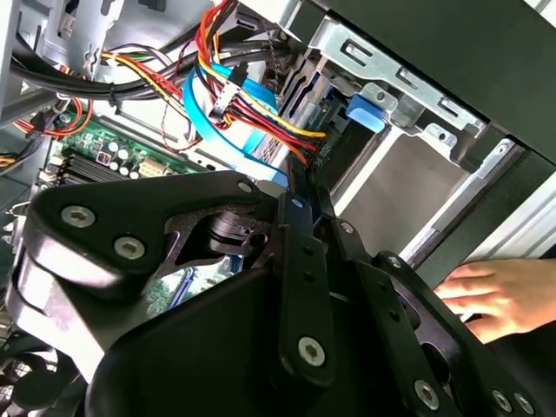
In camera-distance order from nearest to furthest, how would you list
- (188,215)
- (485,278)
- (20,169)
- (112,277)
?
1. (112,277)
2. (188,215)
3. (20,169)
4. (485,278)

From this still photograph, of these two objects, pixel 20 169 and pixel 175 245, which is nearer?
pixel 175 245

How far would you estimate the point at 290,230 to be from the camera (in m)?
0.099

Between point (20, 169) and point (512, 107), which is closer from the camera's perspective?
point (512, 107)

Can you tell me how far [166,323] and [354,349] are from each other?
0.043 m

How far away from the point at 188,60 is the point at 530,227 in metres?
0.396

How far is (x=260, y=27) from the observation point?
0.681 ft

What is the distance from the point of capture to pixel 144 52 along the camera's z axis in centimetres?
25.6

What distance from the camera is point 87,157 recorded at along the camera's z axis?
0.297 metres

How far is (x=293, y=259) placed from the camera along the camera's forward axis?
88mm

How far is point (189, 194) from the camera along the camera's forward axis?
9.5 centimetres

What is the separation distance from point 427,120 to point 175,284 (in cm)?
31.2

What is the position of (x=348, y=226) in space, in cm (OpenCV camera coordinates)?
(2.7, 0.7, 13.0)

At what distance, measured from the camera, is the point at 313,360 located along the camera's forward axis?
0.207 ft

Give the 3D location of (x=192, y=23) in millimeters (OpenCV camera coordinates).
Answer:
(-66, -143, 266)

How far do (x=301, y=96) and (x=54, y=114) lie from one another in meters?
0.203

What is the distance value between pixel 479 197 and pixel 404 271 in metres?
0.069

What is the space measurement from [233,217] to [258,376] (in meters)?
0.053

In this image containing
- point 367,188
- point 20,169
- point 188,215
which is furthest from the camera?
point 20,169

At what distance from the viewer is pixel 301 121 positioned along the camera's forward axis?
0.162m

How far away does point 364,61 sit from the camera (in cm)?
12.9

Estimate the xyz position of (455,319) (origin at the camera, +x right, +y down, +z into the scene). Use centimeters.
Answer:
(5.5, 3.4, 10.4)
